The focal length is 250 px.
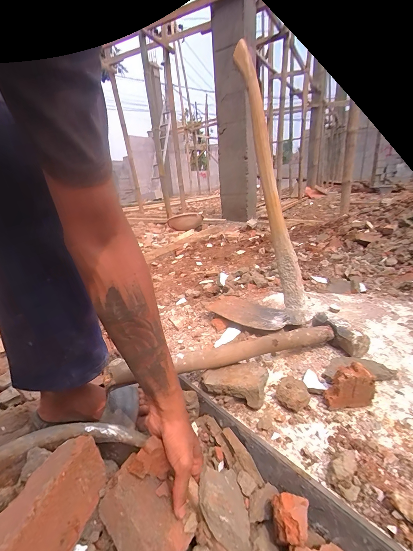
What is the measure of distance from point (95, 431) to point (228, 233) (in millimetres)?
2154

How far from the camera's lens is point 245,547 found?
1.012ft

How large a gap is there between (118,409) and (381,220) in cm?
157.2

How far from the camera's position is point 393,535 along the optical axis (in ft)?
0.852

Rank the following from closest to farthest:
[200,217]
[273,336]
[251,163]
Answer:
[273,336] → [251,163] → [200,217]

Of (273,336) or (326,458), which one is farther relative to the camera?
(273,336)

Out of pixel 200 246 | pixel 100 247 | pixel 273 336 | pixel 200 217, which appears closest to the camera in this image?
pixel 100 247

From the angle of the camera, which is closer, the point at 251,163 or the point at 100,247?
the point at 100,247

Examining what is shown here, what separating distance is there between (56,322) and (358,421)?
499mm

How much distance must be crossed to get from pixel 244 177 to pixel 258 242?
3.720ft

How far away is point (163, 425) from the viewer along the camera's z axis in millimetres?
355

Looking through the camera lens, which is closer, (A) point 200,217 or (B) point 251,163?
(B) point 251,163

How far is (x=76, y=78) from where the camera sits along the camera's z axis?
19.6 centimetres

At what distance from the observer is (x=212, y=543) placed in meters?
0.318

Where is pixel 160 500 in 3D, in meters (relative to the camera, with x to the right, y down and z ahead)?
(-0.061, 0.299, 0.337)

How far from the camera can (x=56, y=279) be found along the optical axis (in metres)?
0.390

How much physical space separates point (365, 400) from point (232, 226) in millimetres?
2373

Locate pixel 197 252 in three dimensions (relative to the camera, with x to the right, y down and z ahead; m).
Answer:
(-0.064, -0.170, 1.867)

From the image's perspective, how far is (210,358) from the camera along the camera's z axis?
48.5cm

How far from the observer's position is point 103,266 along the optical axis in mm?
301

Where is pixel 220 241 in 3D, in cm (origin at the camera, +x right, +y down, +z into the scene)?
(11.1, -28.0, 208.2)

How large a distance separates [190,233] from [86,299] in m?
2.098

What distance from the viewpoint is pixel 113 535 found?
0.302m
